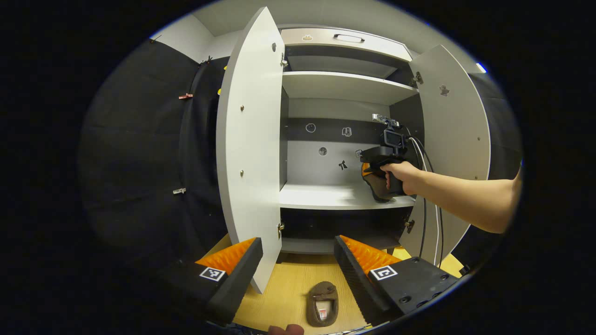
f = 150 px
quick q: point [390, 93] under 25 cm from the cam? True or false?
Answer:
false
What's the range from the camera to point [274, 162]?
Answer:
approx. 35.9 cm
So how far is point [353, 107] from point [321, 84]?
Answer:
approx. 23.5 cm
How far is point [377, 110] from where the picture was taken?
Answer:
approx. 60.9 cm
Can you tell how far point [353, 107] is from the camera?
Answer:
approx. 62.0 cm
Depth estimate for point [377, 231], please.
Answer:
approx. 51.8 cm
